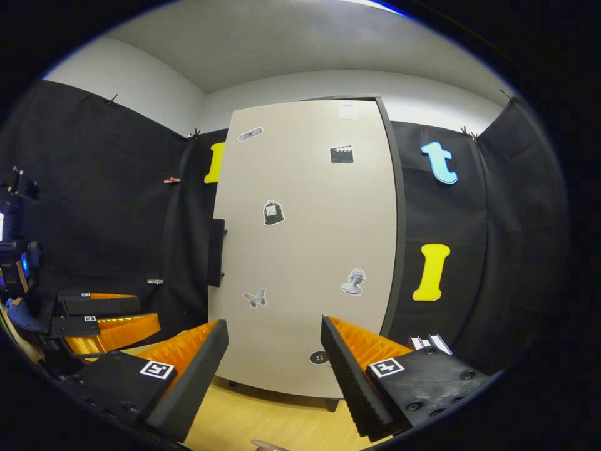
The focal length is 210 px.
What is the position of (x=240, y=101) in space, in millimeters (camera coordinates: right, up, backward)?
(-543, 1421, -1580)

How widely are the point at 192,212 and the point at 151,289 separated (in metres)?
0.557

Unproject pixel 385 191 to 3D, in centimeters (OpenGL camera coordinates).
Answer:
(14.9, 6.6, -32.1)

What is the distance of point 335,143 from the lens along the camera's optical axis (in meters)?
0.352

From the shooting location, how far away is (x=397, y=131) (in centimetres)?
80.8

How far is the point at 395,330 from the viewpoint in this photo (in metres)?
0.650

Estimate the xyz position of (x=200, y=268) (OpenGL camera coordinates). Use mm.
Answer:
(-518, -255, -927)

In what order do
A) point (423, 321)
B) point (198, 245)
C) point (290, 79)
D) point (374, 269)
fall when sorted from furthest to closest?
point (290, 79) > point (198, 245) > point (423, 321) > point (374, 269)

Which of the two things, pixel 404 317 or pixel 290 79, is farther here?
pixel 290 79

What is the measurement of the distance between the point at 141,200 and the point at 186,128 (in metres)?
1.220

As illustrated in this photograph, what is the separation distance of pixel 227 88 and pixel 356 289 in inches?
100.85

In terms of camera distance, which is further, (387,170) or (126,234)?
(126,234)

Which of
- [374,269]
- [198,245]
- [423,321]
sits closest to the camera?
[374,269]

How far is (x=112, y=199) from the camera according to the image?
69.6cm

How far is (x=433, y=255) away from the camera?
0.678 meters

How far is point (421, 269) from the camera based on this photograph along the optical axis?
68.3 cm

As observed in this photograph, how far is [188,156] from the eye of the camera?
44.56 inches

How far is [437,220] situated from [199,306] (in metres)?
1.227

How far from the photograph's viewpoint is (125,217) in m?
0.760

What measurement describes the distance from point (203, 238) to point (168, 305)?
0.481m

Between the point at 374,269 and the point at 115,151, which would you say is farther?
the point at 115,151

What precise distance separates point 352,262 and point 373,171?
0.180 metres

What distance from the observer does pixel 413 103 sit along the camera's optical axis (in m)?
1.073
